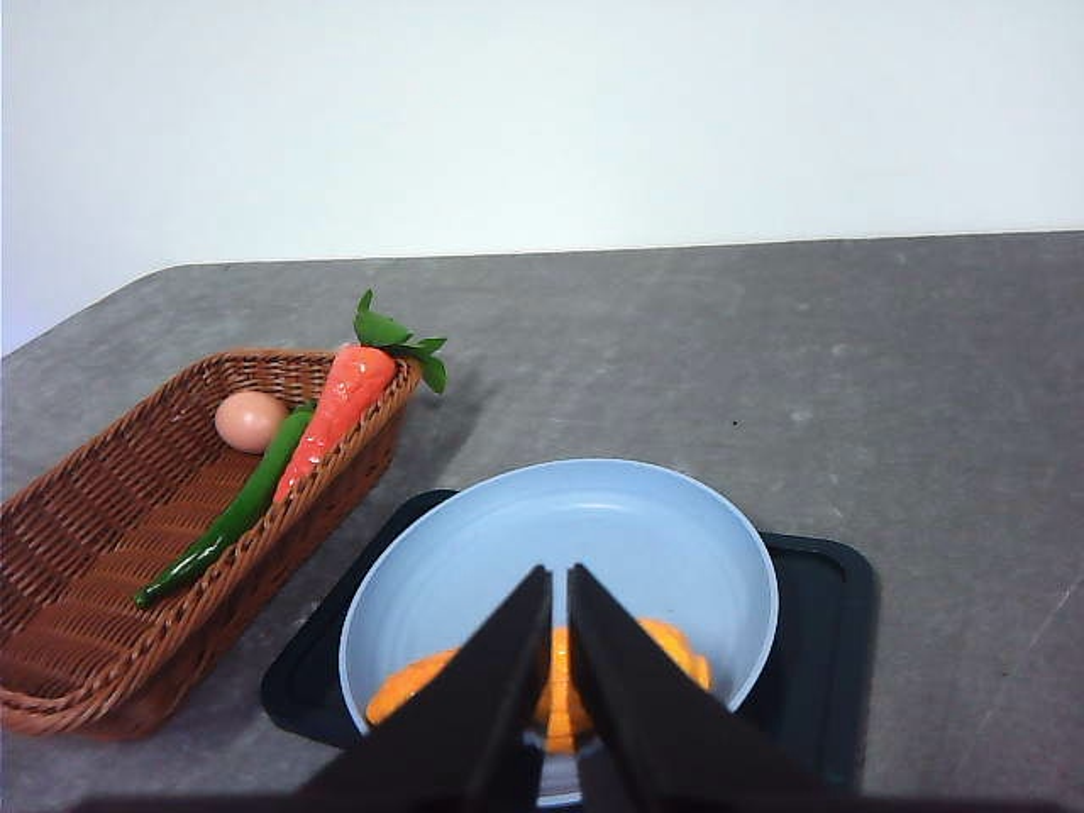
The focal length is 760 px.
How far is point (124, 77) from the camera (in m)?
0.842
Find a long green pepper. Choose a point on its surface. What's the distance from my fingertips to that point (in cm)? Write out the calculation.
Where the fingertips would meet: pixel (561, 587), depth ≈ 12.3 cm
Long green pepper: pixel (249, 503), depth ≈ 44.5 cm
Forward = object depth - fingertip depth = 44.5 - 12.3 = 32.2 cm
Right of the fingertips ≈ -17.9 cm
Down from the fingertips ≈ 2.8 cm
Distance = √(forward² + right² + down²) = √(32.2² + (-17.9)² + 2.8²) = 36.9 cm
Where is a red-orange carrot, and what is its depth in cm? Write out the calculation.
Location: (363, 371)
Edges: (281, 477), (377, 349)
Span in pixels = √((377 - 281)² + (477 - 349)²) = 160 px
Actual span ≈ 9.9 cm
Distance from the camera = focal length · actual span / span in pixels = 760 · 9.9 / 160 = 47.0 cm
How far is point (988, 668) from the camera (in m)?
0.311
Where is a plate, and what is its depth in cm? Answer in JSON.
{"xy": [661, 537], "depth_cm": 38.8}
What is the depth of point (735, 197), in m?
0.690
